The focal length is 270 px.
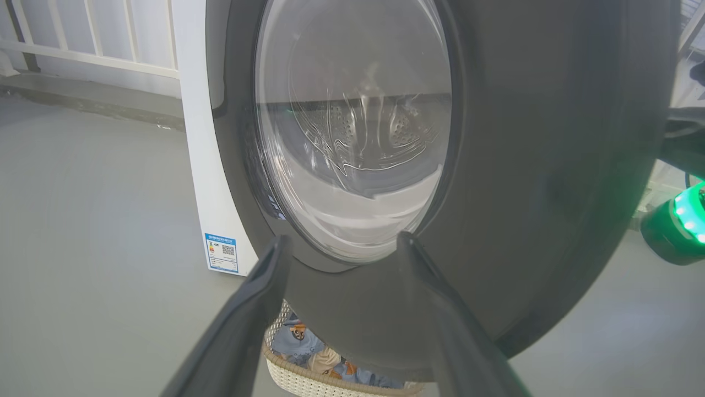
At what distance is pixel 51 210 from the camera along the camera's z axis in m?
0.699

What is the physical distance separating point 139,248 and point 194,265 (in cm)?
14.7

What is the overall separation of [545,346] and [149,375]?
2.720 feet

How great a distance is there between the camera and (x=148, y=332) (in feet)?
1.655

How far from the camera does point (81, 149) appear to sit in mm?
961

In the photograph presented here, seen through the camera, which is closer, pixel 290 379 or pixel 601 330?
pixel 290 379

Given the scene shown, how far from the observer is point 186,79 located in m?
0.410

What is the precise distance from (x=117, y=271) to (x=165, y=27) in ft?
3.356

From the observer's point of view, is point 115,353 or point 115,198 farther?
point 115,198

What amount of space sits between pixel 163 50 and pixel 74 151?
0.542m

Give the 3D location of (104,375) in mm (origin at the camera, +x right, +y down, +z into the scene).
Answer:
(-409, 306, 432)

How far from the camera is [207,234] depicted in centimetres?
56.8

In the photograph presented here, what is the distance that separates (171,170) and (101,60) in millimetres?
750

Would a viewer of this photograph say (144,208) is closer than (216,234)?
No

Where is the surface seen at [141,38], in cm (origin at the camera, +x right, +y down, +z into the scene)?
(-88.8, -64.9, 112.8)

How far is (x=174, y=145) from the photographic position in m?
1.104

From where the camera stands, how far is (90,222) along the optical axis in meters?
0.695

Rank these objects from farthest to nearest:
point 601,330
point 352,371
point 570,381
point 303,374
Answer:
point 601,330 → point 570,381 → point 352,371 → point 303,374

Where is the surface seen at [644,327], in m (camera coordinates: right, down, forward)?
(0.846, 0.391, 0.734)

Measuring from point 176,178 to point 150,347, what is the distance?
598 mm

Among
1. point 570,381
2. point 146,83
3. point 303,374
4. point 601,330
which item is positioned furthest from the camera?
point 146,83

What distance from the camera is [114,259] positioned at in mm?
618

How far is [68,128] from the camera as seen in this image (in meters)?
1.066
